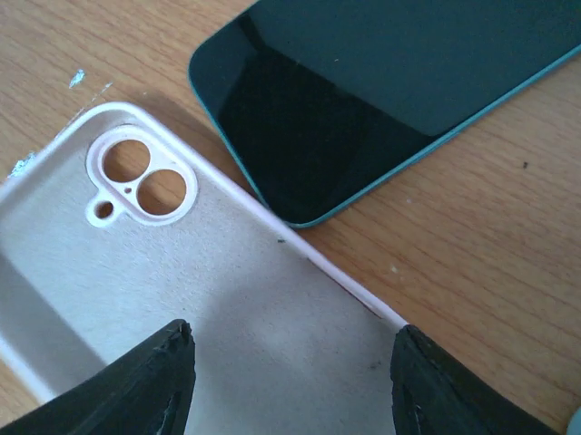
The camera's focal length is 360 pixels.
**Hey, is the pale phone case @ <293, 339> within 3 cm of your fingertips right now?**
Yes.

